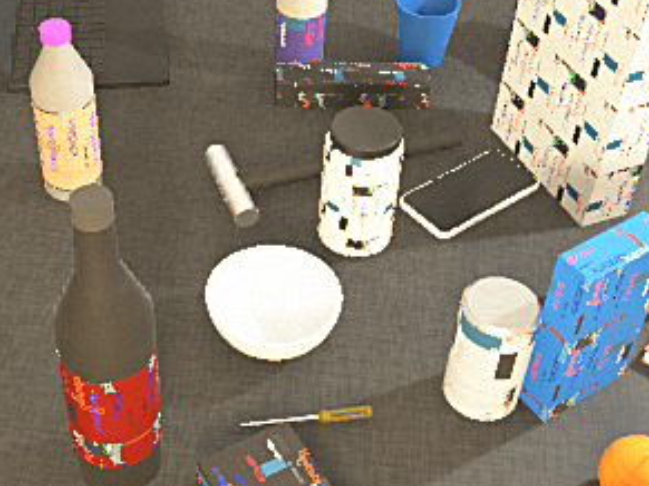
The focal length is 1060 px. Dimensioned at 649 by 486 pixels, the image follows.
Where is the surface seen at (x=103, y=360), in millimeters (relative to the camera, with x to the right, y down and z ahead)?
(-161, 85, 763)

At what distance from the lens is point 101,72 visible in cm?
128.4

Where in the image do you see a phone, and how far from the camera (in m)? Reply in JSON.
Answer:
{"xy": [469, 192], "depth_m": 1.174}

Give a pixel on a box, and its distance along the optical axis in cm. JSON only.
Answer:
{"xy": [594, 313], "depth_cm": 88.9}

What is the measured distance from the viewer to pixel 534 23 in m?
1.134

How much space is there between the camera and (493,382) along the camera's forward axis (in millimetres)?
928

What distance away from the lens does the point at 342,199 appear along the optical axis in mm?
1048

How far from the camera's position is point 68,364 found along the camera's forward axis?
0.780 meters

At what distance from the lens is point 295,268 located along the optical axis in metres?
1.040

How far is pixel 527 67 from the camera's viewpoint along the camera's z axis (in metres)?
1.168

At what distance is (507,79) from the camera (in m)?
1.210

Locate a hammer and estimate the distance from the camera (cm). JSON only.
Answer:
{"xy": [299, 170], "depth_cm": 116.3}

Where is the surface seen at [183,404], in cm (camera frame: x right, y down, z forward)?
(-12.8, 14.5, 95.7)
